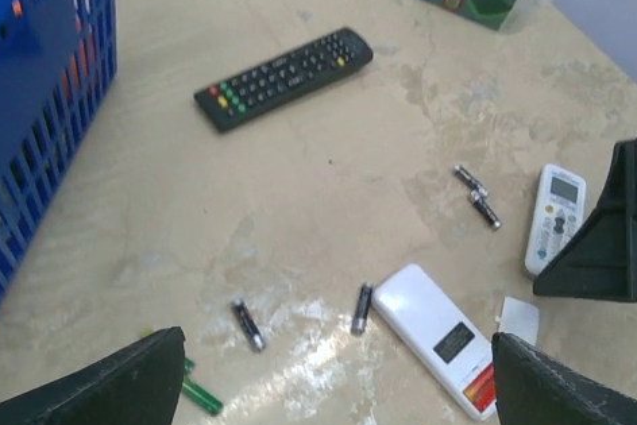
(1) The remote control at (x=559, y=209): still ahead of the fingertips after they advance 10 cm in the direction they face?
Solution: Yes.
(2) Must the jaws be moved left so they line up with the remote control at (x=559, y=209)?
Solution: No.
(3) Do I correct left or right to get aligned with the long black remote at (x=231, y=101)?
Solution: The long black remote at (x=231, y=101)? left.
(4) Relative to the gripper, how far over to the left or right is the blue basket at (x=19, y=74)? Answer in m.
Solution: 0.185 m left or so.
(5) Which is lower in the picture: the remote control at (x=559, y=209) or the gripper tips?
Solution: In the picture, the gripper tips appear lower than the remote control at (x=559, y=209).
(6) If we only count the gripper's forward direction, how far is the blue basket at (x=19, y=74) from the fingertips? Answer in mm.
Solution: Something like 192 mm.
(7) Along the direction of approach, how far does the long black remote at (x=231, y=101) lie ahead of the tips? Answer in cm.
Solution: Estimated 34.1 cm.
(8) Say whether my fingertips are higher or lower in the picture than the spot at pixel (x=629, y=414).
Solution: The fingertips are higher in the picture.
